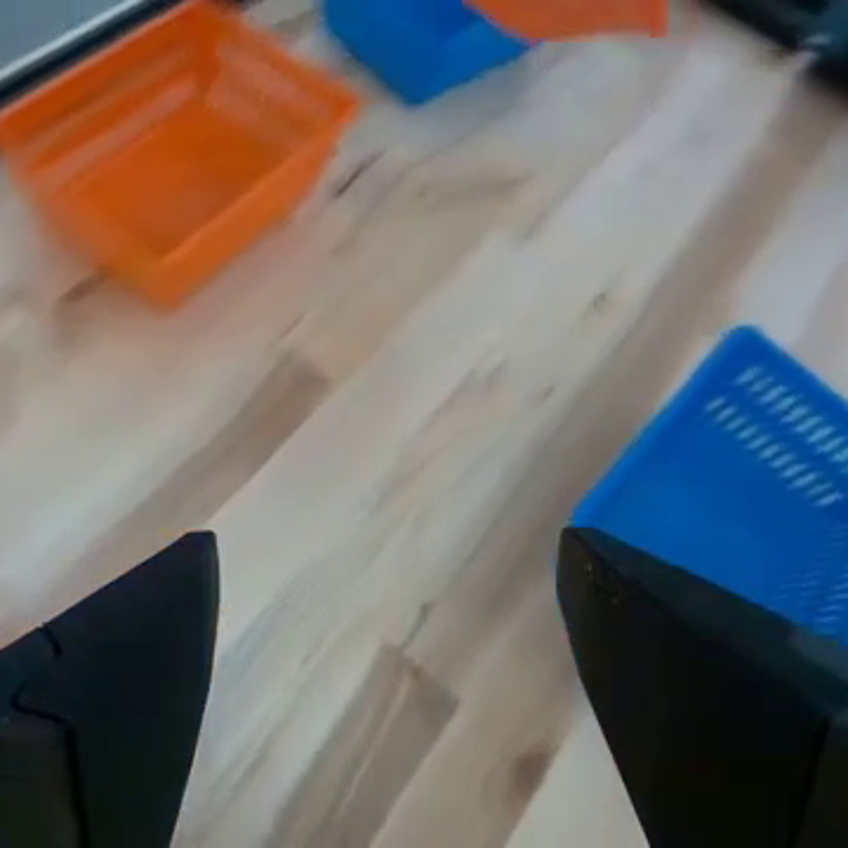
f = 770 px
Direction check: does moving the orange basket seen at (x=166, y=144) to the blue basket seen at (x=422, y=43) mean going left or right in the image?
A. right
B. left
A
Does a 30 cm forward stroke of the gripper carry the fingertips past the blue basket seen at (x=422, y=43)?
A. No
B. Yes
A
